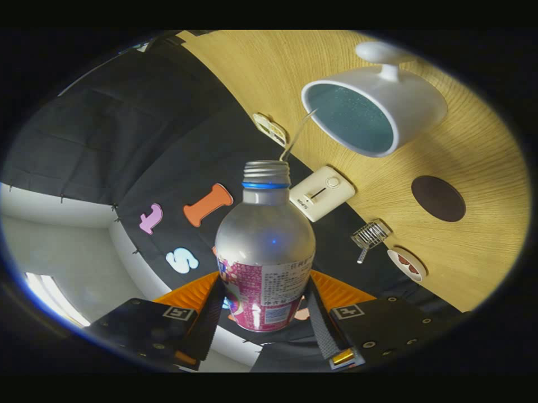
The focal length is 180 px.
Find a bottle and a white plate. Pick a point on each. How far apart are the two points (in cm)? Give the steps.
Bottle: at (265, 242), depth ~ 9.7 cm
White plate: at (409, 269), depth ~ 41.8 cm
Difference across the image ~ 53.7 cm
Depth difference = 41.8 - 9.7 = 32.1 cm
Distance = sqrt(difference across the image**2 + depth difference**2) = sqrt(53.7**2 + 32.1**2) = 62.6 cm
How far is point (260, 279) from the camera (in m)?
0.099
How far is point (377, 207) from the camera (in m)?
0.405
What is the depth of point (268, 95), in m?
0.355
